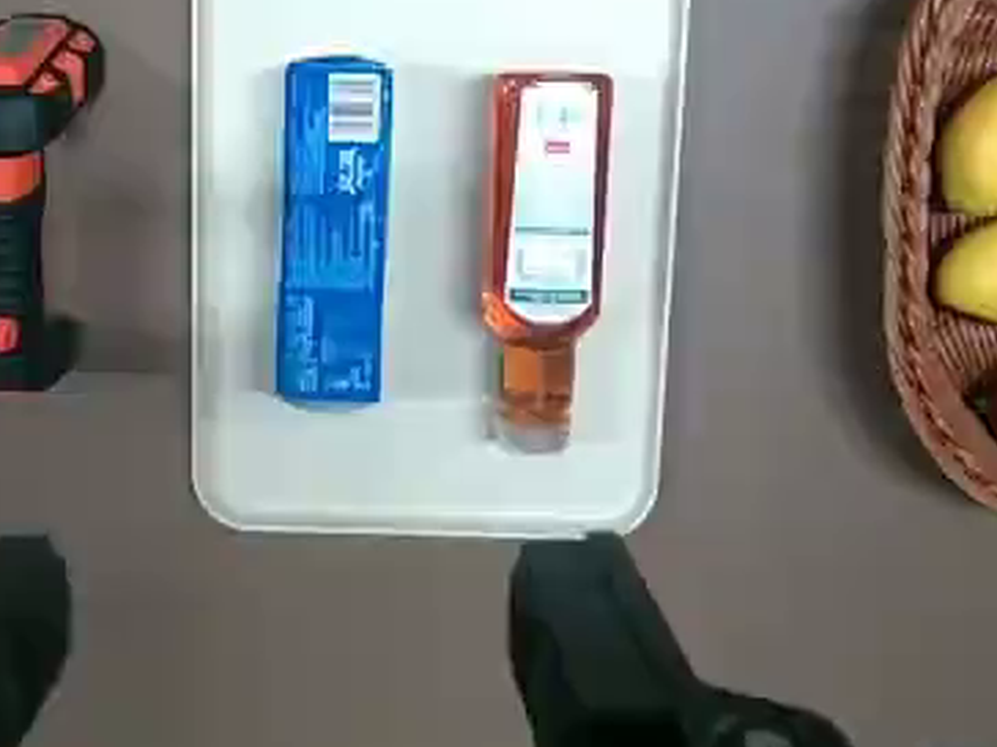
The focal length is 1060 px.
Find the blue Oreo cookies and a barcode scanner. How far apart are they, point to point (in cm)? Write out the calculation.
Blue Oreo cookies: at (338, 228), depth: about 53.5 cm
Barcode scanner: at (15, 203), depth: about 52.3 cm
Difference in the image plane: about 16.0 cm
Depth difference = 53.5 - 52.3 = 1.2 cm
Total distance = sqrt(difference in the image plane^2 + depth difference^2) = sqrt(16.0^2 + 1.2^2) = 16.0 cm
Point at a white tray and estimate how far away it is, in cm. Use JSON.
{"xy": [436, 480], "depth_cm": 61.1}
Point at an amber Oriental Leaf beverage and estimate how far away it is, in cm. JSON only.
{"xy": [546, 244], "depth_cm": 52.9}
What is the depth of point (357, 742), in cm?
63.5
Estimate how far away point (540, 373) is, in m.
0.555
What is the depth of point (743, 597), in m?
0.616
